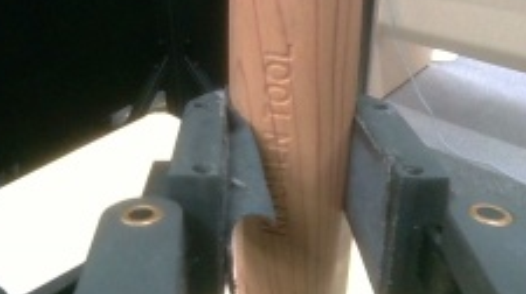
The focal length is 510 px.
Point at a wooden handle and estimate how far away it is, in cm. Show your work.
Pixel: (295, 8)
Edge pixels: (231, 79), (357, 83)
Size in pixels = √((357 − 231)² + (83 − 79)²) = 126 px
Real size ≈ 2.4 cm
Distance from the camera = focal length × real size ÷ size in pixels = 510 × 2.4 ÷ 126 = 9.7 cm
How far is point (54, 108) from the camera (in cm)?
136.0
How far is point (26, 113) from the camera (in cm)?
130.2
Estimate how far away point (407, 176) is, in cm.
7.7
